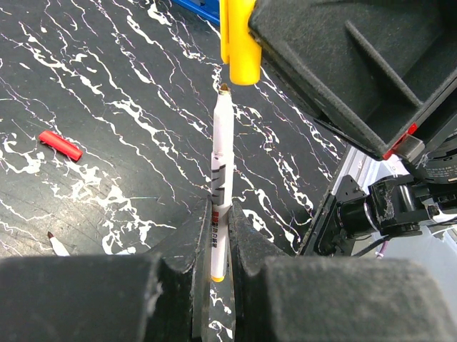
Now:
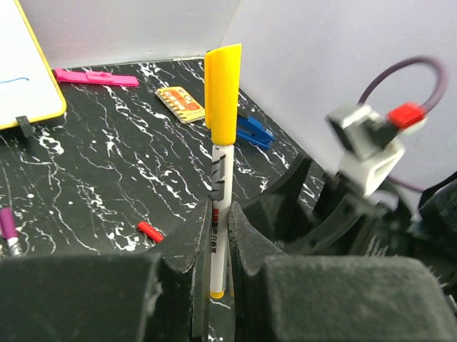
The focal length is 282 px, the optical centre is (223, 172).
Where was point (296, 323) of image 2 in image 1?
on the gripper
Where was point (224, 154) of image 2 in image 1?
moved
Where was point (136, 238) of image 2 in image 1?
[40, 154]
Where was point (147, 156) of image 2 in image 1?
[43, 30]
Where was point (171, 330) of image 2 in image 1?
on the gripper
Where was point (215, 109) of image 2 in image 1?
moved
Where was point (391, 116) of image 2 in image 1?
moved
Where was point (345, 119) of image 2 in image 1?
moved
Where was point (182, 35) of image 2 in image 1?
out of view
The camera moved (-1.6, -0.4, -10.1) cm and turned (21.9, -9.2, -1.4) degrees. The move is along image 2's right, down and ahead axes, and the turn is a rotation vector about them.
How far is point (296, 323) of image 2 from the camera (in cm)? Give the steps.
In image 1: it moves with the camera, so can't triangulate
Estimated depth ≈ 3.0 cm
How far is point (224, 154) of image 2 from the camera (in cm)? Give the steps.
In image 1: it moved, so can't triangulate
Estimated depth ≈ 12.6 cm
